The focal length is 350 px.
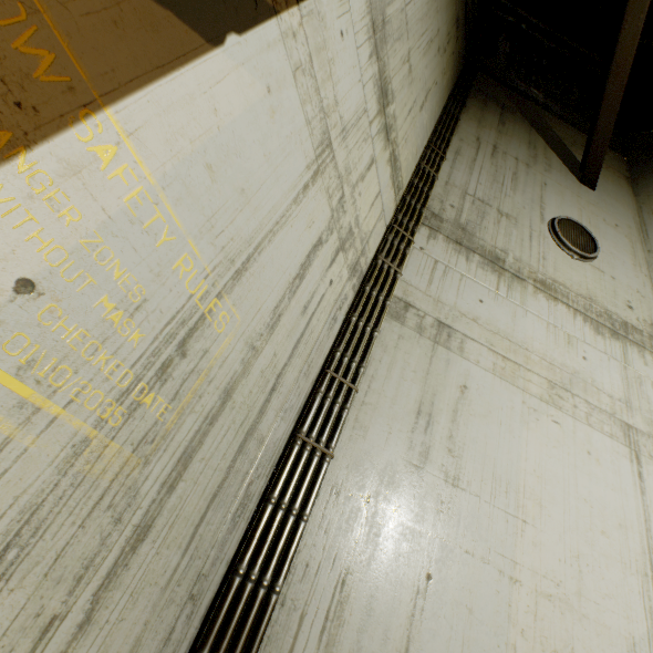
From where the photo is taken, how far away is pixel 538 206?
5380mm

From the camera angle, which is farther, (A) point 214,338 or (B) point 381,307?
(B) point 381,307

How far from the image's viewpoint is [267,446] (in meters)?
2.29

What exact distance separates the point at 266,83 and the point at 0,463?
2001 millimetres

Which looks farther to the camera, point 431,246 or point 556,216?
point 556,216

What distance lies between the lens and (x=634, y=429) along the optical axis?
367cm

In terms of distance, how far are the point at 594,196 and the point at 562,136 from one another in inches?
70.3

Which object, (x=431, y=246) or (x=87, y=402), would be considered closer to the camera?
(x=87, y=402)

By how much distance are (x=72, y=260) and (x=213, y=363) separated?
777mm

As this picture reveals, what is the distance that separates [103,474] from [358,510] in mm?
1711

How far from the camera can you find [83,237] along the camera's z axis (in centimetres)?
117

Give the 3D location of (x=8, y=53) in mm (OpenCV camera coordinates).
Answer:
(-851, -729, 960)

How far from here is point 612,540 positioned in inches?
116

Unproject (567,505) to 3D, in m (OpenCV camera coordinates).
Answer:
(2.05, 1.52, 2.98)

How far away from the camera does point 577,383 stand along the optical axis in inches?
147

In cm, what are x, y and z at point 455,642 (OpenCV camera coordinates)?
(82, 202, 224)

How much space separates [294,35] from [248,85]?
61cm

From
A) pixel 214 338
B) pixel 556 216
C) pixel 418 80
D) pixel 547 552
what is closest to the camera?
pixel 214 338

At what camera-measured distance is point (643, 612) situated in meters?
2.72

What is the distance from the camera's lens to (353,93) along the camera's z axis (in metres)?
2.86

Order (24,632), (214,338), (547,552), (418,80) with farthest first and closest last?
1. (418,80)
2. (547,552)
3. (214,338)
4. (24,632)

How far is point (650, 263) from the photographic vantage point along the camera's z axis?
5583mm

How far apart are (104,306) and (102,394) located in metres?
0.32
